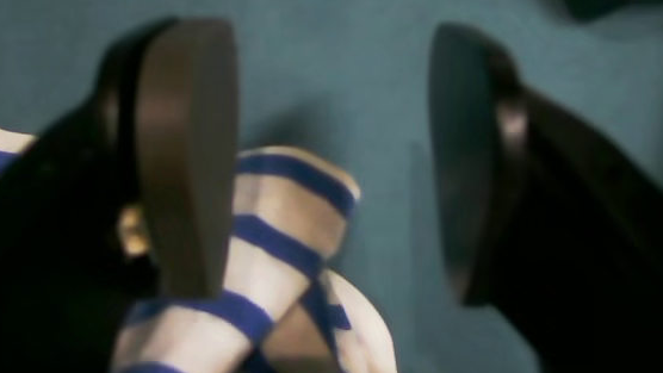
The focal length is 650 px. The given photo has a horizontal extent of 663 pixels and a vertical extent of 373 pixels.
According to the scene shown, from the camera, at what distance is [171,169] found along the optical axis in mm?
82

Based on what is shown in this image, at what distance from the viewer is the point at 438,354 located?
178 millimetres

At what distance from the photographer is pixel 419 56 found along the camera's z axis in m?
0.156

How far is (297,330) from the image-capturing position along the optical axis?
0.457 ft

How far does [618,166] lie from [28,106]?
14.1 cm

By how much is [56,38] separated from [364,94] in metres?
0.077

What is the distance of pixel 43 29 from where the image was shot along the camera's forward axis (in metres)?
0.157

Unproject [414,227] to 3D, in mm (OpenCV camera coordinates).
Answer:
(21, 10, 169)

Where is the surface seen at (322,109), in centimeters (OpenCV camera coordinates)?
(-0.2, -1.9, 16.1)

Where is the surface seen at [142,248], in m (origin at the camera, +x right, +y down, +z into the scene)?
(-0.025, 0.008, 0.089)

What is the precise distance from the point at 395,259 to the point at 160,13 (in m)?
0.085

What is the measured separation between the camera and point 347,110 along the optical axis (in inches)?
6.32

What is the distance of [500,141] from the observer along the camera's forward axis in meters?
0.082

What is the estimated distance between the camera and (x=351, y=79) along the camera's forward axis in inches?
6.22

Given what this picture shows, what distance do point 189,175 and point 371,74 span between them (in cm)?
8.3

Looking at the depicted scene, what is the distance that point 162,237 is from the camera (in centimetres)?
8.9
